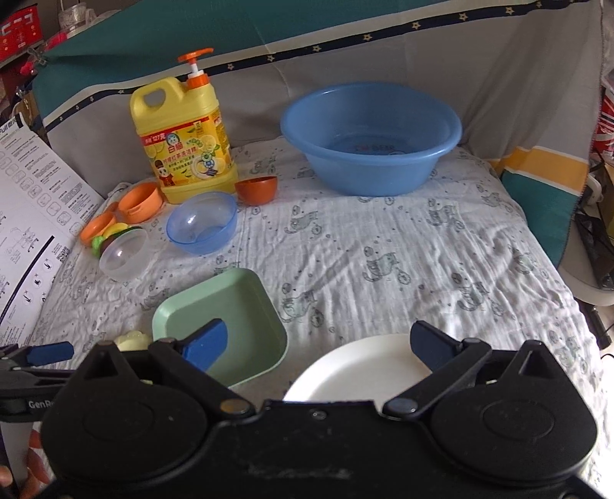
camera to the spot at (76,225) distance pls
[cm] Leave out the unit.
53.4
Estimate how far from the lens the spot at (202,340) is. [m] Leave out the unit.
0.100
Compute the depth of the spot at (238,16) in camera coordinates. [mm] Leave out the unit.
353
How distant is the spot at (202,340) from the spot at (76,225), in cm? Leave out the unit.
72.6
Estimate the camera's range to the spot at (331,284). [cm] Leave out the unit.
31.2
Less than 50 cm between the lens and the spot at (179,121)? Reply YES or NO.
YES
